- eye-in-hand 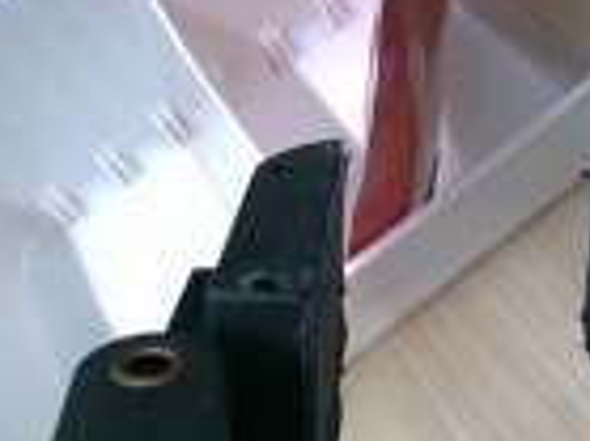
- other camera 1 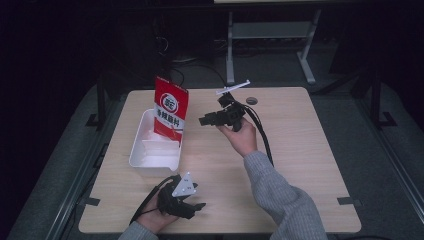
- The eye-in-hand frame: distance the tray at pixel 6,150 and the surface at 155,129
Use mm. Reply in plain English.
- Between the tray at pixel 6,150 and the surface at 155,129, the distance is 54 millimeters.
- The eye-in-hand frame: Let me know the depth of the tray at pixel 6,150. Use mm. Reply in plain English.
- The depth at the tray at pixel 6,150 is 331 millimeters.
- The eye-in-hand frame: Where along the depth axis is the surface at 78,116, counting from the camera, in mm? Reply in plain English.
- The surface at 78,116 appears at a camera distance of 335 millimeters.
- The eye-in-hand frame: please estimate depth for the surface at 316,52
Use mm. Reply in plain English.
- The depth of the surface at 316,52 is 353 millimeters.
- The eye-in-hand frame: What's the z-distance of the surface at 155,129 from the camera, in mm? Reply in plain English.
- The surface at 155,129 sits 353 millimeters from the camera.
